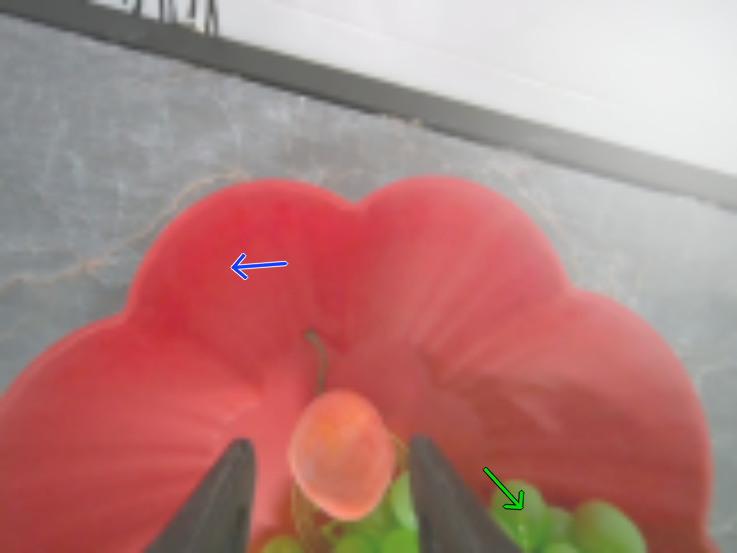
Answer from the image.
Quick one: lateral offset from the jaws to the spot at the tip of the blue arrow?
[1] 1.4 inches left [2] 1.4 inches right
1
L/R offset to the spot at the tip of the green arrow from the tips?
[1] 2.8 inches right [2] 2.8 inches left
1
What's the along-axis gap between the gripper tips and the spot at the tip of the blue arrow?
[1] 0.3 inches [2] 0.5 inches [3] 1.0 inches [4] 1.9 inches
4
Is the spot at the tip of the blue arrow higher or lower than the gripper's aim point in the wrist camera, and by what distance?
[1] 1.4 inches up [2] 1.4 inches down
1
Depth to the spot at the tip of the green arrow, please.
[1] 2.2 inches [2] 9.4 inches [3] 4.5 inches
3
